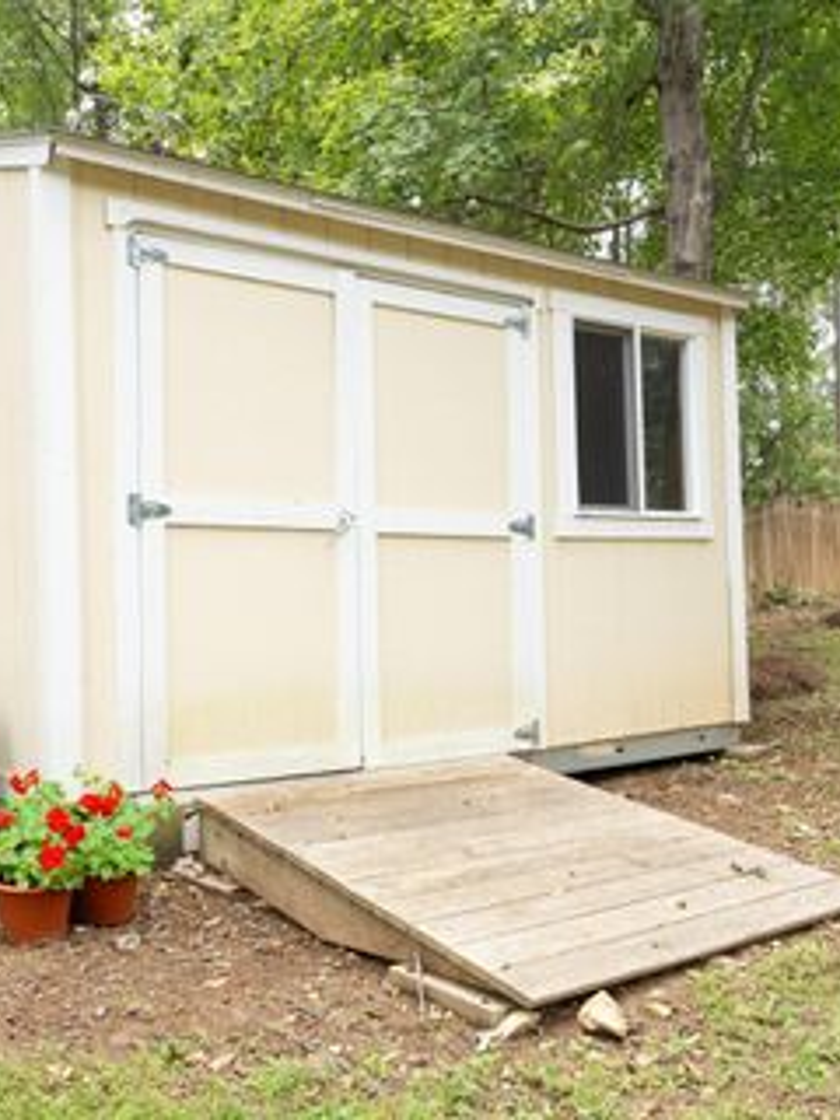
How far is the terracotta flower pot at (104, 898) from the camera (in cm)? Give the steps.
Endpoints: (75, 899), (140, 899)
Real size ≈ 20.1 cm
Apparent size = 140 - 75 = 65 px
Focal length ≈ 1140 px
Depth = focal length · real size / apparent size = 1140 · 20.1 / 65 = 352.5 cm
